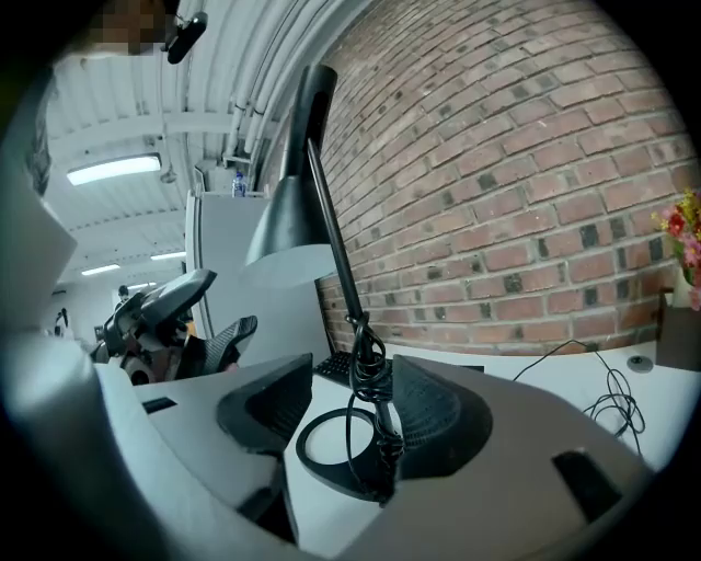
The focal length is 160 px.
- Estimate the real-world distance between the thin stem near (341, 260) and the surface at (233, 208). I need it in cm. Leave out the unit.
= 74.7
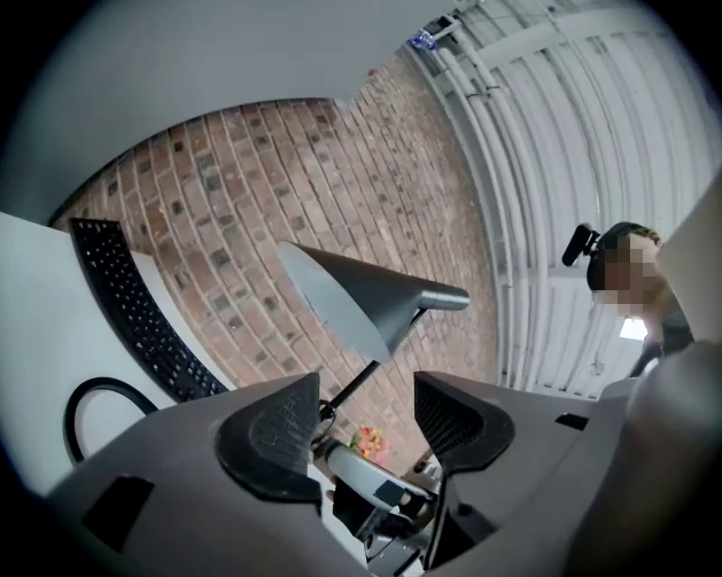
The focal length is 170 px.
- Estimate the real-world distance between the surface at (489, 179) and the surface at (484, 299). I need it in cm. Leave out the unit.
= 96.5
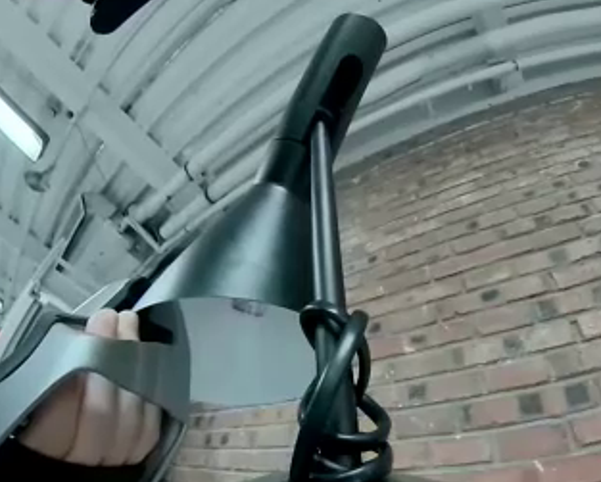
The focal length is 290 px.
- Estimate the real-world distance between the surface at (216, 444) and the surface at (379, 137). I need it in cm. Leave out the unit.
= 140.3
